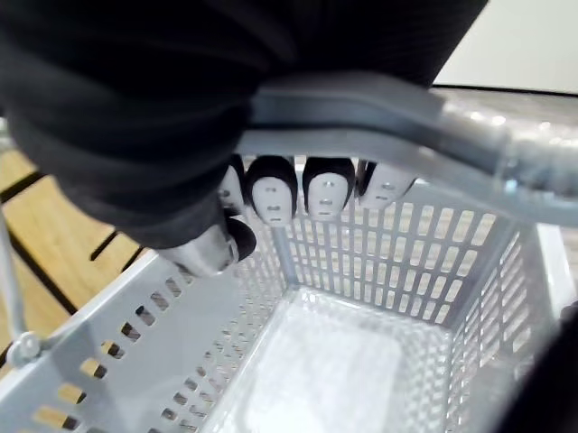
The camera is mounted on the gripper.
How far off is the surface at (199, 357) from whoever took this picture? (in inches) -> 10.0 in
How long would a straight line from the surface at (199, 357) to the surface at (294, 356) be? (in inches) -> 4.7 in
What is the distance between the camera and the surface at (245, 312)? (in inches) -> 12.2 in
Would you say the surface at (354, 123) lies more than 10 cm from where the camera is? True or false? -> False
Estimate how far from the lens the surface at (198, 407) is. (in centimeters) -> 26.2 cm
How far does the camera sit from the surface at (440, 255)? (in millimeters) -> 257 mm
